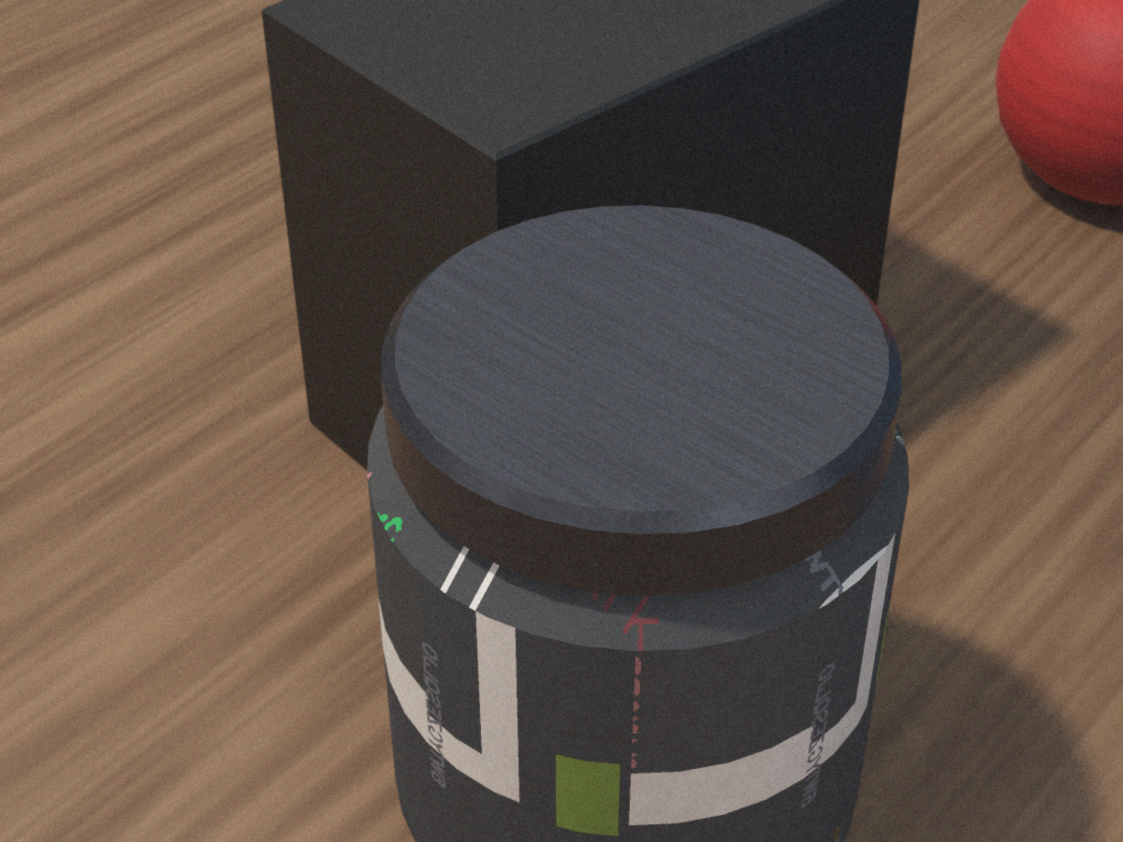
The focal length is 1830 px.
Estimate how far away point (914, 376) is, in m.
0.40
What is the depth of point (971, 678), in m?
0.33
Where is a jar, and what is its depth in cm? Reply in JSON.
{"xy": [634, 533], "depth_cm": 22.9}
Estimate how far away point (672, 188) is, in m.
0.32
